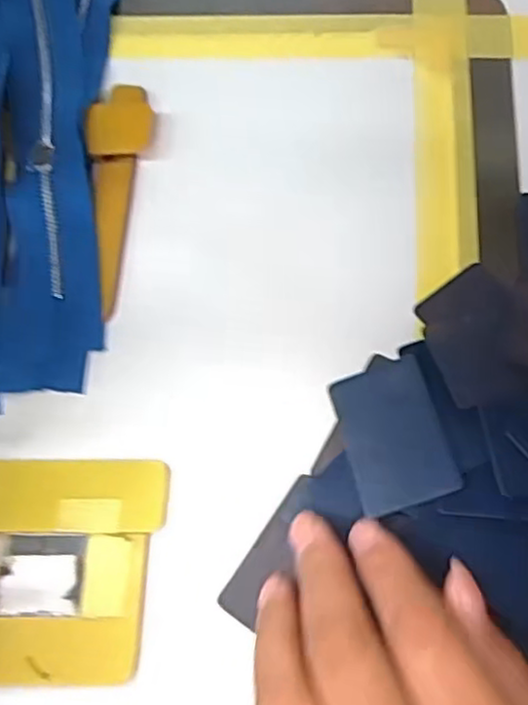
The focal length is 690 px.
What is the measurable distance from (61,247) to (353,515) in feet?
0.51

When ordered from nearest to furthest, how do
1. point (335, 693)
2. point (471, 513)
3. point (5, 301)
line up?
1. point (335, 693)
2. point (471, 513)
3. point (5, 301)

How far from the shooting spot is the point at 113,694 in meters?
0.23

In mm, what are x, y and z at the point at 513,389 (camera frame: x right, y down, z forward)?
(90, 13, 240)

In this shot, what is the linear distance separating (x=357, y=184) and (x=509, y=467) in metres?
0.13

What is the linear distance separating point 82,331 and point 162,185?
0.07 meters

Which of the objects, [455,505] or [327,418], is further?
[327,418]

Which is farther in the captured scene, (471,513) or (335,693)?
(471,513)

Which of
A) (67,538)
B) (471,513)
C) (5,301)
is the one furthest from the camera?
(5,301)

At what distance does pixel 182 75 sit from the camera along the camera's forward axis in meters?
0.31

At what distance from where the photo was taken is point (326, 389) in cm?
25.5

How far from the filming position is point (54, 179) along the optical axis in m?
0.28

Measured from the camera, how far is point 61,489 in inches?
9.92

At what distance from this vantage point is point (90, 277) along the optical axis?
11.13 inches

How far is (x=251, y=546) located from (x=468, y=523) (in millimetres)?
75

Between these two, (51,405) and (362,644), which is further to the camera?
(51,405)

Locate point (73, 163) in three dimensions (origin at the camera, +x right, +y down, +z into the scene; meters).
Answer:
(-0.077, -0.078, 0.287)

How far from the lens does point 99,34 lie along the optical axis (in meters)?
0.32

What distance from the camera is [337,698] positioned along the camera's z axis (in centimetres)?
16.5

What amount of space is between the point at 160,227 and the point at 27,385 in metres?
0.08

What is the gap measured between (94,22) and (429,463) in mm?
251

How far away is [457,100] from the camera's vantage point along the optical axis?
0.944ft

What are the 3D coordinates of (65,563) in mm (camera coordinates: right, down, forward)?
(-67, 72, 246)
